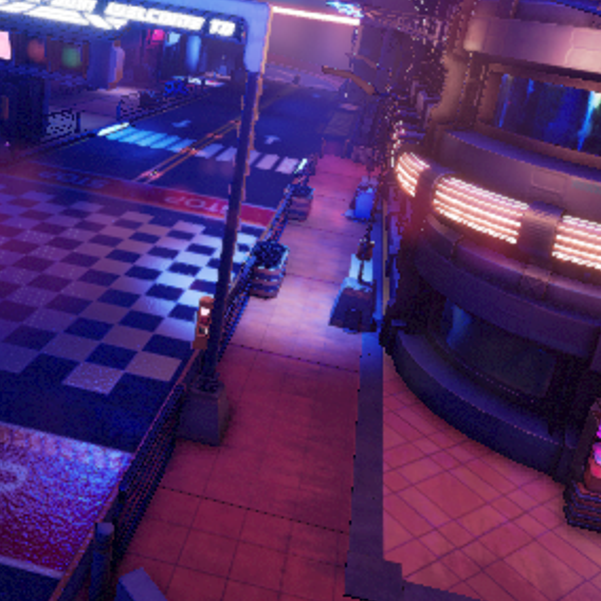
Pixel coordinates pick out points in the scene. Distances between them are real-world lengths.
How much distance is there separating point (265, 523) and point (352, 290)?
755cm

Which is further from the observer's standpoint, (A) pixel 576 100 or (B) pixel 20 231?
(B) pixel 20 231

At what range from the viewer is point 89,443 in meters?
11.6

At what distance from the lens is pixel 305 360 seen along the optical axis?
15.2 metres

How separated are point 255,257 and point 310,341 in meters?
2.62

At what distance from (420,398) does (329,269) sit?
7.05 meters

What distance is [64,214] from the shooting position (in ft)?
71.1

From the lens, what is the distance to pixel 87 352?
1424 centimetres

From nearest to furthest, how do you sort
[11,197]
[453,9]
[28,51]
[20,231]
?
[28,51] < [453,9] < [20,231] < [11,197]

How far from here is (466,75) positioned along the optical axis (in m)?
13.4

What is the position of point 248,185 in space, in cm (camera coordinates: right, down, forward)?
(-234, -526, 2934)

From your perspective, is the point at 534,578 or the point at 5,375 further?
the point at 5,375

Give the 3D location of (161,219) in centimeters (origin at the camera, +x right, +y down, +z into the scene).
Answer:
(-482, -295, 2299)

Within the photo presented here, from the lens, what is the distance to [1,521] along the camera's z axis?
977 centimetres

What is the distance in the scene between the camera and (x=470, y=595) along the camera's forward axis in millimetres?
10023

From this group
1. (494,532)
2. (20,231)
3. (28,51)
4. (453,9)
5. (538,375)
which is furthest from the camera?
(20,231)

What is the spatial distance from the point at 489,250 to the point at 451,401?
10.0 ft

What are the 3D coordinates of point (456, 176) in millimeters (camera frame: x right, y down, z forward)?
(2948, -2453, 12876)

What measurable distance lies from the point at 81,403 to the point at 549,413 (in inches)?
340

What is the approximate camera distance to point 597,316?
12.3 meters

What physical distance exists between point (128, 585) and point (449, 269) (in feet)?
27.3

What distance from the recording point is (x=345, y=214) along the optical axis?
86.6 ft

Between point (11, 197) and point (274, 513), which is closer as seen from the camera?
point (274, 513)
